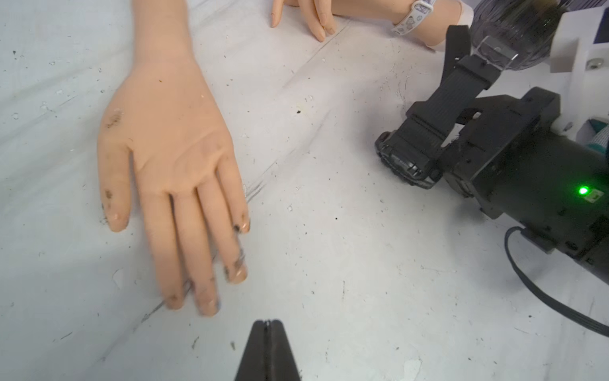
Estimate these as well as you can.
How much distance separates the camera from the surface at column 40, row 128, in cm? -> 17.4 centimeters
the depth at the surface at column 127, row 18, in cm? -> 23.5 centimeters
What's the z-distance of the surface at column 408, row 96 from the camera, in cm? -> 30.4 centimeters
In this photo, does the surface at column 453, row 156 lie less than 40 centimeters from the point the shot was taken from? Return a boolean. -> true
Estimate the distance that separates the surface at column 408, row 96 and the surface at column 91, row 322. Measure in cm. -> 33.0 centimeters
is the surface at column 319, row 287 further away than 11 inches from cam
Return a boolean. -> false
